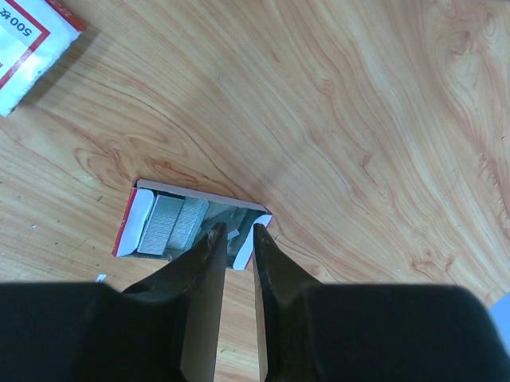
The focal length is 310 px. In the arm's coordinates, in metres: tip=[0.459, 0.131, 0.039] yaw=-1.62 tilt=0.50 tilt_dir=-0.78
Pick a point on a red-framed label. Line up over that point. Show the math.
Red-framed label: at (34, 23)
Going straight down, the gripper lands at: (232, 217)
Error right in the image ~ -0.061 m
Error up in the image ~ 0.088 m
Image right, in the arm's axes = (cos(yaw), sin(yaw)) = (cos(-1.62), sin(-1.62)) = (-0.049, -0.999)
Image up, in the arm's axes = (-sin(yaw), cos(yaw)) = (0.999, -0.049)
Move = error right * image right + error up * image up = -0.061 * (-0.049, -0.999) + 0.088 * (0.999, -0.049) = (0.091, 0.057) m
Goal = tip + move = (0.459, 0.131) + (0.091, 0.057) = (0.550, 0.188) m
Distance to move = sqrt(0.091**2 + 0.057**2) = 0.107 m
Lined up to begin with (within 0.02 m)? 0.107 >= 0.02, so no
